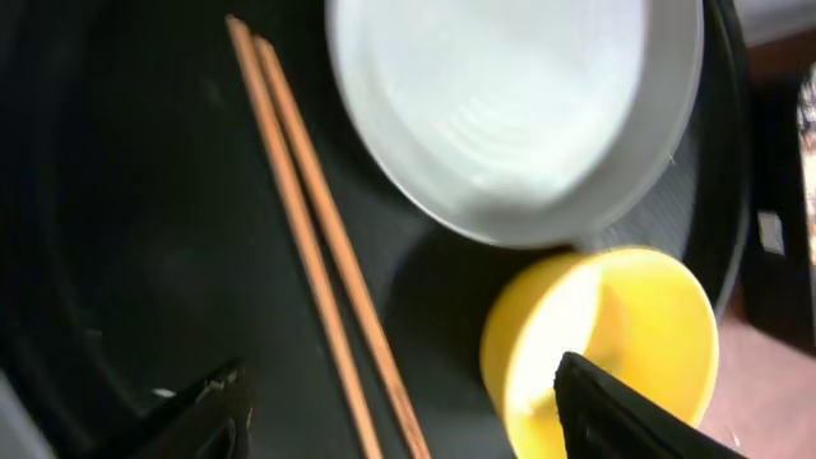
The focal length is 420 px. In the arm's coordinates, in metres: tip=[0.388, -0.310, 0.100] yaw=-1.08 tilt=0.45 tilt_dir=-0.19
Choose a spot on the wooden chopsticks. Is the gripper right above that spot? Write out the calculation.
Wooden chopsticks: at (315, 259)
Spot straight below the gripper: (344, 280)
Gap right in the image ≈ -0.013 m
Gap up in the image ≈ 0.010 m
Image right, in the arm's axes = (cos(yaw), sin(yaw)) = (cos(-1.08), sin(-1.08)) = (0.471, -0.882)
Image up, in the arm's axes = (-sin(yaw), cos(yaw)) = (0.882, 0.471)
Move = gap right × image right + gap up × image up = -0.013 × (0.471, -0.882) + 0.010 × (0.882, 0.471) = (0.003, 0.016) m
Target = tip + move = (0.388, -0.310) + (0.003, 0.016) = (0.391, -0.294) m
Length of the move = √(0.003² + 0.016²) = 0.016 m
Lined up (within 0.02 m)? 0.016 < 0.02, so yes
